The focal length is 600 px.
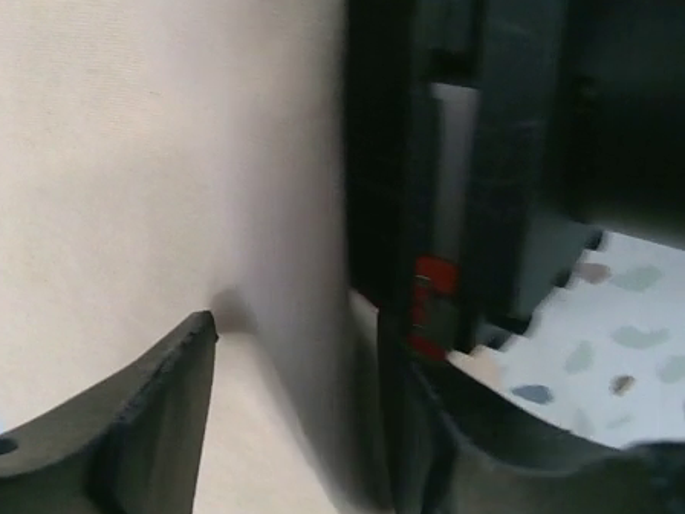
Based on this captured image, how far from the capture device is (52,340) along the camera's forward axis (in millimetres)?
179

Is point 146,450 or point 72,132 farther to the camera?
point 72,132

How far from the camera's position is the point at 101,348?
175 millimetres

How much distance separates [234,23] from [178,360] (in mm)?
66

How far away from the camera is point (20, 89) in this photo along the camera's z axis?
0.14 meters

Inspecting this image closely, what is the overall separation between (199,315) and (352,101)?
59 millimetres

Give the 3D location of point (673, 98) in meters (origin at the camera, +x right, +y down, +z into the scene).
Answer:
(0.045, -0.021, 0.080)

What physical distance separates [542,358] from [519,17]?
0.570 ft

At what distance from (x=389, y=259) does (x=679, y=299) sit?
0.13 metres

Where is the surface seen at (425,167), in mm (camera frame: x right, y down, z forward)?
(14, -15, 103)

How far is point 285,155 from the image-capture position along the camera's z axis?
0.421ft

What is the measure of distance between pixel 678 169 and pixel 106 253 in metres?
0.13

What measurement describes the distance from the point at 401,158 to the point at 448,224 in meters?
0.03

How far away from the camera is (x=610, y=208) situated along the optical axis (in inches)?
3.69

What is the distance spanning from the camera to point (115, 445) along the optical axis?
76 millimetres

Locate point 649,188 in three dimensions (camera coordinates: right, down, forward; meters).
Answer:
(0.045, -0.010, 0.087)

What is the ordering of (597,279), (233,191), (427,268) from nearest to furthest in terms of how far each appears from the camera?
1. (427,268)
2. (233,191)
3. (597,279)

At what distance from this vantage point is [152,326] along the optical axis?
0.538 ft

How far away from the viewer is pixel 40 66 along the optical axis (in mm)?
131

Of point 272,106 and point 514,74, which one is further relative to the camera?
point 272,106

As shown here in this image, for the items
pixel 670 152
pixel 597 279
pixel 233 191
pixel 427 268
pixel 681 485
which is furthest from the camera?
pixel 597 279

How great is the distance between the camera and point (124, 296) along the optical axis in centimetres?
16.1

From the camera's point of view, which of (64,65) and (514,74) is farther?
(64,65)
